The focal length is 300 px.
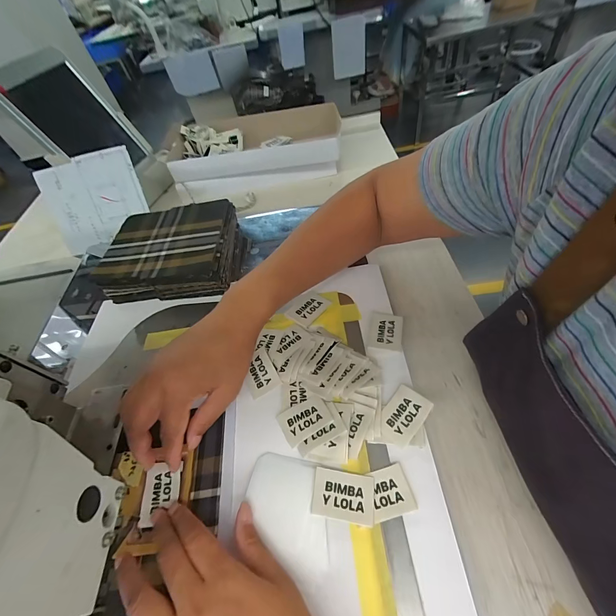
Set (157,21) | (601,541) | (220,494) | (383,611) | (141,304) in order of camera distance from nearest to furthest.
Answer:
1. (601,541)
2. (383,611)
3. (220,494)
4. (141,304)
5. (157,21)

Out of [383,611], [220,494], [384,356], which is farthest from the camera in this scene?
[384,356]

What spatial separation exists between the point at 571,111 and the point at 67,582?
15.29 inches

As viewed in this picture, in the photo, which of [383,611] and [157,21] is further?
[157,21]

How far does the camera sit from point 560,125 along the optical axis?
18.9cm

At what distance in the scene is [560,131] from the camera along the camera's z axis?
0.189 meters

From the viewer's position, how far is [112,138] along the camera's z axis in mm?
584

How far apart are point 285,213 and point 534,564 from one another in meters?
0.482

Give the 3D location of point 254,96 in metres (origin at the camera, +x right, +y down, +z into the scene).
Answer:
(-0.334, -1.318, 1.868)

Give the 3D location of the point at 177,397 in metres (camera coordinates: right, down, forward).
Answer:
(-0.104, 0.072, 0.240)

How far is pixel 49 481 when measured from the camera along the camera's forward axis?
155 mm

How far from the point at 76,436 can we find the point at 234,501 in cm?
17.6

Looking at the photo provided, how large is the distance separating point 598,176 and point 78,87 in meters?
0.732

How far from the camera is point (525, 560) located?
0.224 meters

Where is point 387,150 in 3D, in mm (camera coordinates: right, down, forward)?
(184, -364, 692)

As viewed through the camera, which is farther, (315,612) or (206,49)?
(206,49)

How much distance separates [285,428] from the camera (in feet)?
0.936

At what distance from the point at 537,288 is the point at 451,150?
137 mm

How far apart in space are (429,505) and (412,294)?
0.227m

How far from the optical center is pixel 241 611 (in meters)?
0.181

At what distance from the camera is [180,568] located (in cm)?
20.3

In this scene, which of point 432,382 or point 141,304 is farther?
point 141,304

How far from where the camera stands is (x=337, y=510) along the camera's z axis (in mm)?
238
